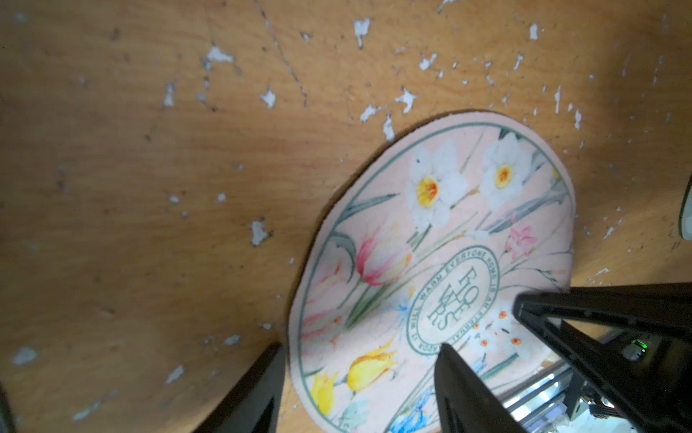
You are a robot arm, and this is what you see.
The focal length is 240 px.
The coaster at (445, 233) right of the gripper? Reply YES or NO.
YES
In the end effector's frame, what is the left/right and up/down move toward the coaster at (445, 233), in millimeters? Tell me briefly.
Go 44 millimeters right and 31 millimeters up.
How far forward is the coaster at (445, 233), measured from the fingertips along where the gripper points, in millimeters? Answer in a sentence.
Projected onto the approach axis, the distance from the fingertips to the coaster at (445, 233) comes to 33 millimeters.
